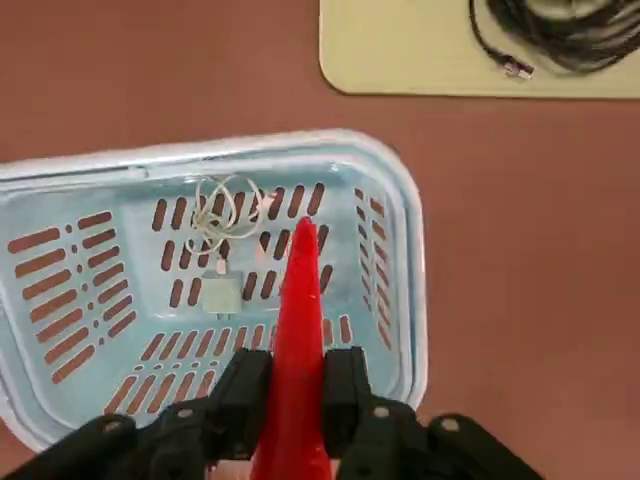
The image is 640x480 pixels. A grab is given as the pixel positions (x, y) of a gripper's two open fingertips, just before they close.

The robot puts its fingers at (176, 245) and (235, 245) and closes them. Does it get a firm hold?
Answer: No

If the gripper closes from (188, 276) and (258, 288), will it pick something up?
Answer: Yes

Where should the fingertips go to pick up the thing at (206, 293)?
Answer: [[195, 286], [252, 285]]

